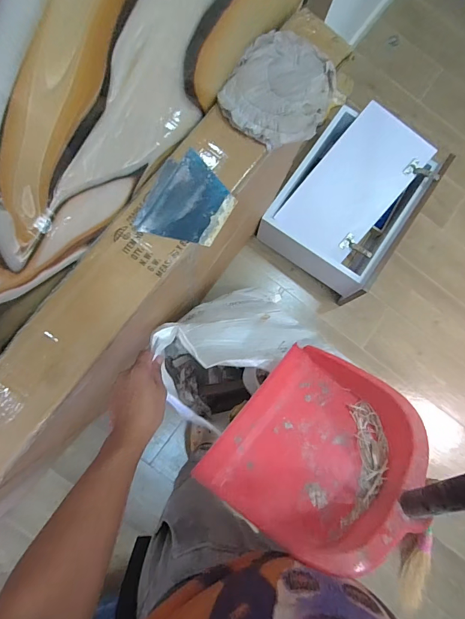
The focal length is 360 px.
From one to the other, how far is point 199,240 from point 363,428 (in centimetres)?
38.0

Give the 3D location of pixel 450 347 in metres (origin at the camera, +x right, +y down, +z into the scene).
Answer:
(0.888, 0.155, 1.478)

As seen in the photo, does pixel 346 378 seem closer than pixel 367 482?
No

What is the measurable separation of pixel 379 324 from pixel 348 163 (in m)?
0.617

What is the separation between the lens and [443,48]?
173.7cm

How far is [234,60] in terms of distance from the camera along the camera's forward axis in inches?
20.57

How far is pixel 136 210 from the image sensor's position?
1.676 ft

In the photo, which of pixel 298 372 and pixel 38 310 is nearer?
pixel 38 310

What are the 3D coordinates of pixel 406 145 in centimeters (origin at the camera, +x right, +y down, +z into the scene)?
(61.6, -58.0, 128.3)

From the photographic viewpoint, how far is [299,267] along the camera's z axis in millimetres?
1448

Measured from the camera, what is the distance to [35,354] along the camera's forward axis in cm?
48.3

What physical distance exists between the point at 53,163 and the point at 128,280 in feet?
0.659

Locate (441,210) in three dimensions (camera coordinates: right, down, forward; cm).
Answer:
(89.1, -42.3, 154.7)

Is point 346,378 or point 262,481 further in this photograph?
point 346,378

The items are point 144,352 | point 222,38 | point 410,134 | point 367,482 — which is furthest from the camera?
point 410,134

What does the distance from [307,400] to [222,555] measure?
0.254 meters

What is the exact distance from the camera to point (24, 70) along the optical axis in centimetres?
23.7

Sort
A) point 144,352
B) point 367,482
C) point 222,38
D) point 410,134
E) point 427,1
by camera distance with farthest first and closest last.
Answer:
point 427,1 → point 410,134 → point 144,352 → point 367,482 → point 222,38

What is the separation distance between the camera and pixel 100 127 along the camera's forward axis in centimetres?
34.7

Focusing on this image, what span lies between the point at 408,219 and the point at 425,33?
42.81 inches

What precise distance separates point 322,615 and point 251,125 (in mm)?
576

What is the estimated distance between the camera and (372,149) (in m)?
1.296

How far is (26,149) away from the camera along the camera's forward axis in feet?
0.934
